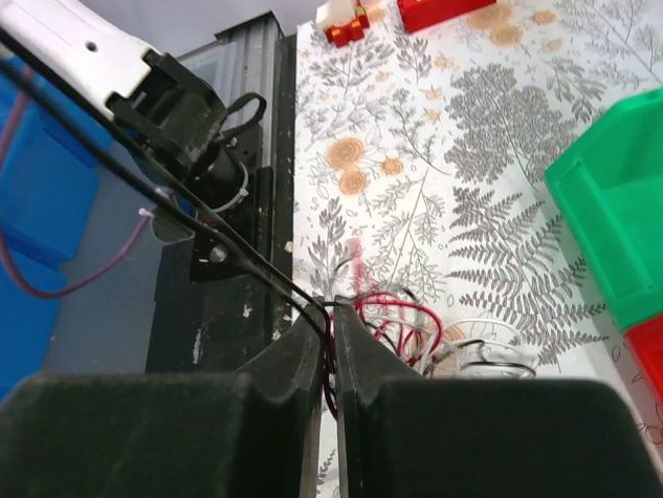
The difference in camera distance, the point at x=183, y=337 minus the point at x=394, y=291, is 5.1cm.
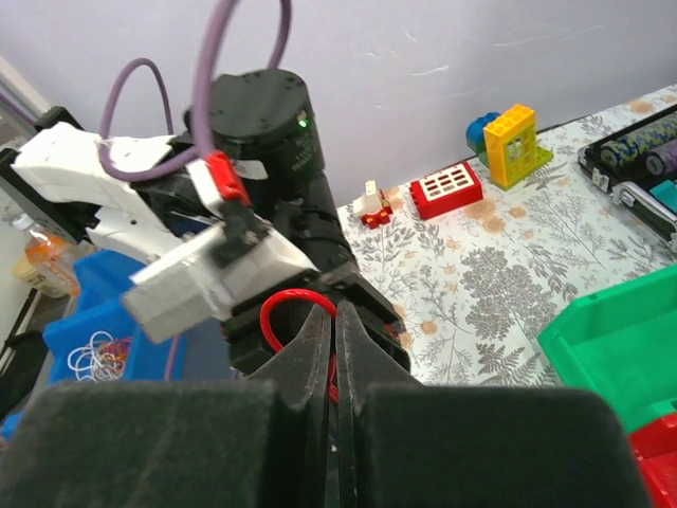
The difference in camera distance, the point at x=34, y=296 minus the point at x=571, y=186, is 172.0cm.
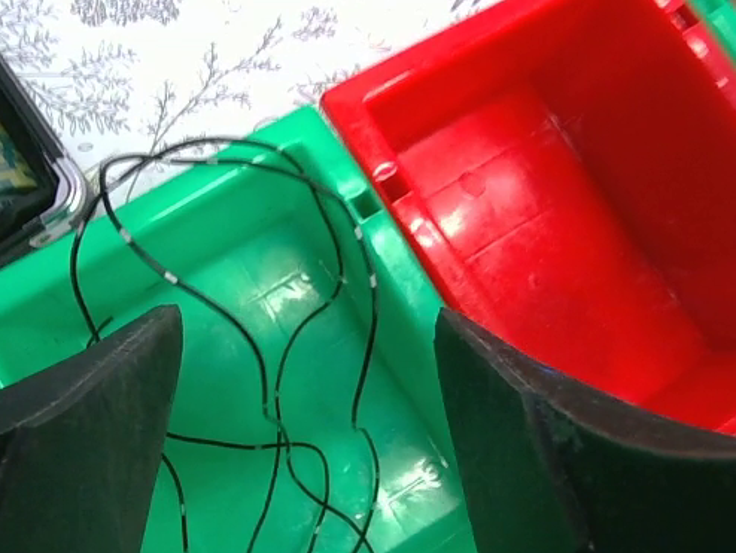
The difference in camera distance, the point at x=350, y=48 minus the point at x=8, y=531, is 19.2cm.
